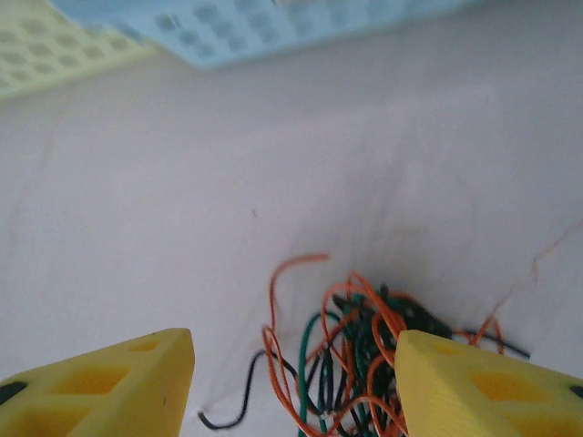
For the TCP to reach the green basket located at (46, 55), what translation is needed in the TCP frame?
Left: 11.3 cm, up: 6.6 cm and forward: 10.7 cm
Is the blue basket located at (273, 27) less than 20 cm from the gripper's fingertips?
Yes
